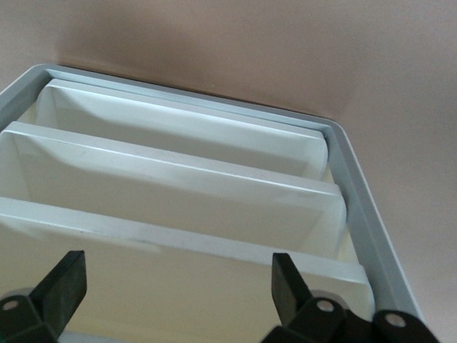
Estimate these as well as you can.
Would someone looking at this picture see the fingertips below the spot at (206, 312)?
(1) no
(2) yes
1
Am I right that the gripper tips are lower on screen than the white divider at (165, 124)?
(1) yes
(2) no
1
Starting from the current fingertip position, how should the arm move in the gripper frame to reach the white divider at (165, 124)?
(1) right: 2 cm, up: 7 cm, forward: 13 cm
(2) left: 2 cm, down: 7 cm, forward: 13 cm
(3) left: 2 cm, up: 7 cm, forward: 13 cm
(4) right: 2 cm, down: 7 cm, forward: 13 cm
3
